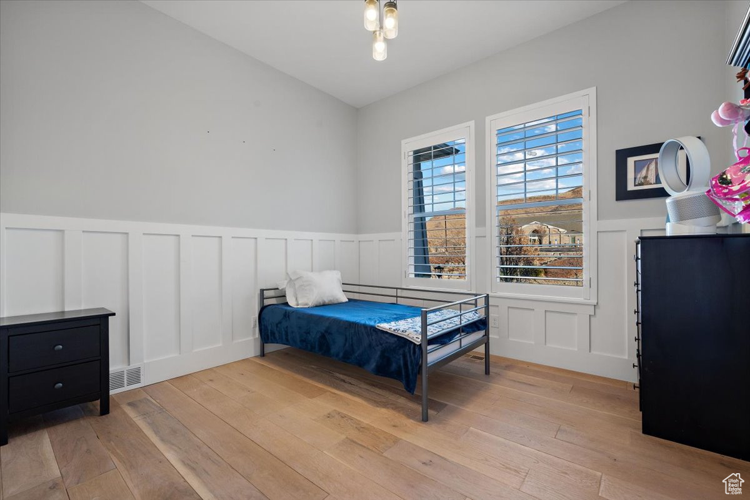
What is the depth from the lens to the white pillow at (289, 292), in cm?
315.0
